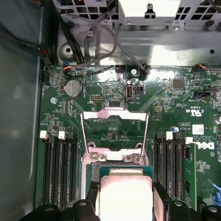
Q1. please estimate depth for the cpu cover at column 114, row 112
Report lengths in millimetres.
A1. roughly 163 millimetres

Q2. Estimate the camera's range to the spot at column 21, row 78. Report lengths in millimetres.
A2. roughly 183 millimetres

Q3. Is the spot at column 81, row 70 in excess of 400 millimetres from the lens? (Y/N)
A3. N

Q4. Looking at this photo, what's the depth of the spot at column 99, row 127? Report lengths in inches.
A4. roughly 8.4 inches

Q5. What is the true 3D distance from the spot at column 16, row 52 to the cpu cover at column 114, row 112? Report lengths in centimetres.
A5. roughly 10.9 centimetres

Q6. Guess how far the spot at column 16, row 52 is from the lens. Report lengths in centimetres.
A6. roughly 17.4 centimetres

